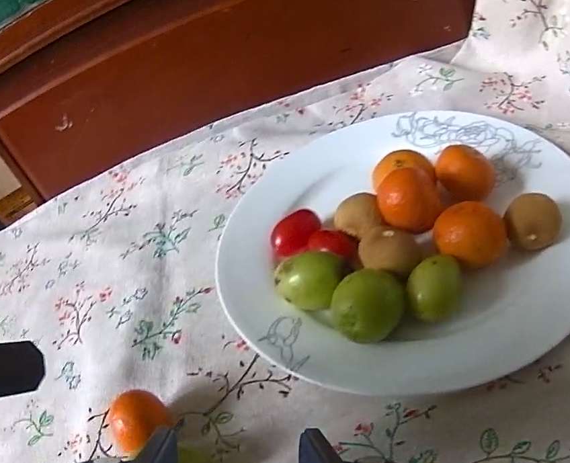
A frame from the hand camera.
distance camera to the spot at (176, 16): 34.3 cm
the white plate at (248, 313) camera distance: 23.5 cm
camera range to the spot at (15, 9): 30.9 cm
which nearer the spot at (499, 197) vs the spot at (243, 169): The spot at (499, 197)
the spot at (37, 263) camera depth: 37.5 cm
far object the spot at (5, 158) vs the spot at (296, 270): The spot at (5, 158)
